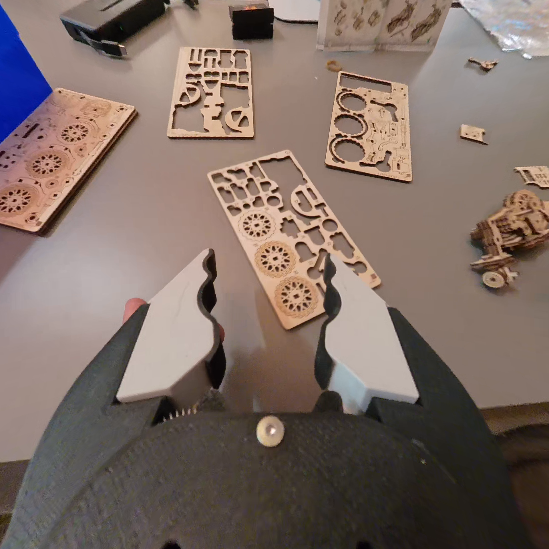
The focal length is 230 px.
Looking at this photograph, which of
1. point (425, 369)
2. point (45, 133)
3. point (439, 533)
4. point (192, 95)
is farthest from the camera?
point (192, 95)

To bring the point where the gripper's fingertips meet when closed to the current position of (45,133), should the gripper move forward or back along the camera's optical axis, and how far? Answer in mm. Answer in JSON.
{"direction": "forward", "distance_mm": 73}

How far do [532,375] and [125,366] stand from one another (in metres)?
0.26

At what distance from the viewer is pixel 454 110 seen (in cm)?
28.5

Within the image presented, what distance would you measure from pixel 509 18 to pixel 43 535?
72.4 centimetres

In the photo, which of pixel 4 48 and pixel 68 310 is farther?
pixel 4 48

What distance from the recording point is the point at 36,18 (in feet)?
1.02

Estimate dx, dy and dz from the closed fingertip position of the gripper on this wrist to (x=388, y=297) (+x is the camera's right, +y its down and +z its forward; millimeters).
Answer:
(93, 33, 37)

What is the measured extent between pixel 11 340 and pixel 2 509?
0.10 metres

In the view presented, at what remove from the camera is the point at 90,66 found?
0.28m

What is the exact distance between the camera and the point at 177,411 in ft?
0.21

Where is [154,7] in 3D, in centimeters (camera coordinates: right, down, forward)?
(-16.6, -36.8, 31.8)

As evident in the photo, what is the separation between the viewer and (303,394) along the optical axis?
0.16m

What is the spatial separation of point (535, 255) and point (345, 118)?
0.771 ft

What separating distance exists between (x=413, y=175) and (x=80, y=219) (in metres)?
0.32

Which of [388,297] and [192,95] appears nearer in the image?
[388,297]

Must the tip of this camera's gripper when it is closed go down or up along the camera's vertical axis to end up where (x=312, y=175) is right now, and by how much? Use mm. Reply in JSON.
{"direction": "up", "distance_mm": 86}

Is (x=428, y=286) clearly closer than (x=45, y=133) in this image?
Yes

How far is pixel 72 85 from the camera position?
0.26 m

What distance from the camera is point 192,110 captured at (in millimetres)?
259

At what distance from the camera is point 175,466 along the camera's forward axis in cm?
4.5

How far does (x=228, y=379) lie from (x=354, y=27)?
0.44m

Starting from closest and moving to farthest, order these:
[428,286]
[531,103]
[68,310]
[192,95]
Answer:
[68,310]
[428,286]
[192,95]
[531,103]

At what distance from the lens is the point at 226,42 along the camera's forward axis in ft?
1.03

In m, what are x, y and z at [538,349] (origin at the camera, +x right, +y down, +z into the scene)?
(0.206, 0.059, 0.179)

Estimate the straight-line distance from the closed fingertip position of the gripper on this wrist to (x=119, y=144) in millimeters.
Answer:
213

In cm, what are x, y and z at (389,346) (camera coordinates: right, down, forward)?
(3.7, 2.3, 7.4)
